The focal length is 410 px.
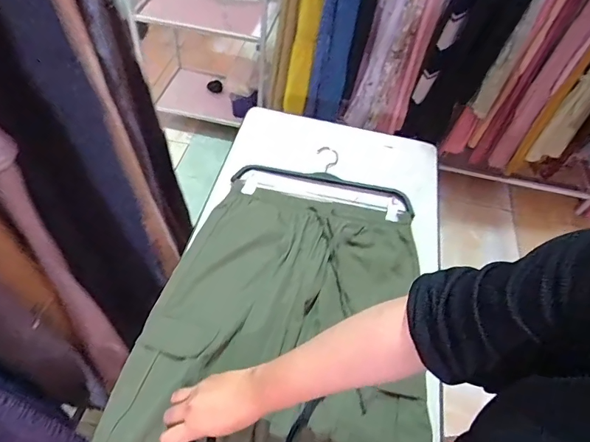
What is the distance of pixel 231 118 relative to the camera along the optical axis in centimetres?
181.1

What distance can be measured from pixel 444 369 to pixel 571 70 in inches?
65.88

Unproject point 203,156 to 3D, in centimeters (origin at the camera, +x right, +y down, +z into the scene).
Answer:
(-43.2, -30.6, 194.8)

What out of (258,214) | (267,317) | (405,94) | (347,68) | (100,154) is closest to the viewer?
(100,154)

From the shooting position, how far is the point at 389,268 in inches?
29.21

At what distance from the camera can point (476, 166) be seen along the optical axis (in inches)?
72.11

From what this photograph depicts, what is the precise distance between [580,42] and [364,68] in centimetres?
82.7

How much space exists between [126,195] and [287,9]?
1.028 m

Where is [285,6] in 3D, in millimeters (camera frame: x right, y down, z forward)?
(-30, -690, 1318)

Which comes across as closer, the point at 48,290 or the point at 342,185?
the point at 48,290

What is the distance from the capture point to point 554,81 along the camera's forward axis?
1.593m

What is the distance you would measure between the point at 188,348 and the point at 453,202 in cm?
154.3

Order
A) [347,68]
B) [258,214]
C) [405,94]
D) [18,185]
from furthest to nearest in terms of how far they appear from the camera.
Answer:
[405,94], [347,68], [258,214], [18,185]

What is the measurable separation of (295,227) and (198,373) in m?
0.293

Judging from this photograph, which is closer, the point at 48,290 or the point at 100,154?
the point at 100,154

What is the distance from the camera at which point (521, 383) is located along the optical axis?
0.971 feet

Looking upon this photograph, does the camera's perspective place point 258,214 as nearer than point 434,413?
No

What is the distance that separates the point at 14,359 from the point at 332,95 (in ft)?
4.480

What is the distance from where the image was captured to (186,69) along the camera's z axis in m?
2.018

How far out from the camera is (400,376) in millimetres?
422

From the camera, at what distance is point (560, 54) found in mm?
1533

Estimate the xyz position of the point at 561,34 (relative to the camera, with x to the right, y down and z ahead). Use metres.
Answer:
(0.989, -0.693, 1.523)

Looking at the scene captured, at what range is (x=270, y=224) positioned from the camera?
0.769m
